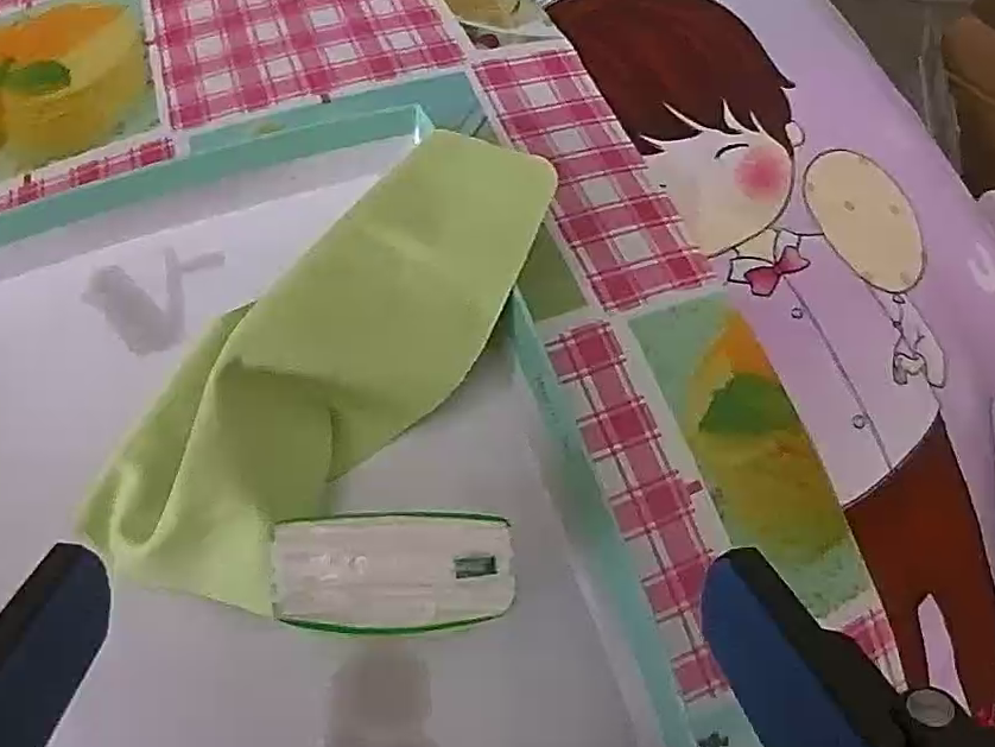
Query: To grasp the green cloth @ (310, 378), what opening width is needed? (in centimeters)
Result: My estimate is 5.3 cm.
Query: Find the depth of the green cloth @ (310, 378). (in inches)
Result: 7.4 in.
